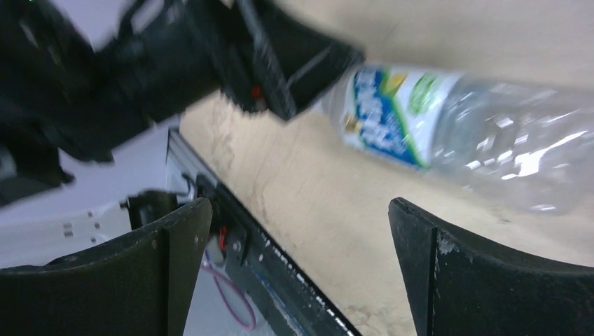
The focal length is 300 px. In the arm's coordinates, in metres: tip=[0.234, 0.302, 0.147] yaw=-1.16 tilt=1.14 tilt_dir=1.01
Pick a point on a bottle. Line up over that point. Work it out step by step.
Bottle: at (494, 133)
Spot straight below the gripper: (437, 186)
Offset right in the picture: about 0.040 m
Offset up in the picture: about 0.038 m
Picture right, in the arm's axes = (cos(yaw), sin(yaw)) = (cos(-1.16), sin(-1.16)) = (0.399, -0.917)
Picture up, in the arm's axes = (-sin(yaw), cos(yaw)) = (0.917, 0.399)
Move = offset right * picture right + offset up * picture up = 0.040 * (0.399, -0.917) + 0.038 * (0.917, 0.399) = (0.051, -0.022) m
New position = tip + move = (0.234, 0.302) + (0.051, -0.022) = (0.285, 0.280) m
Distance to move = sqrt(0.051^2 + (-0.022)^2) = 0.056 m
Lined up before moving (within 0.02 m)? 0.056 >= 0.02, so no
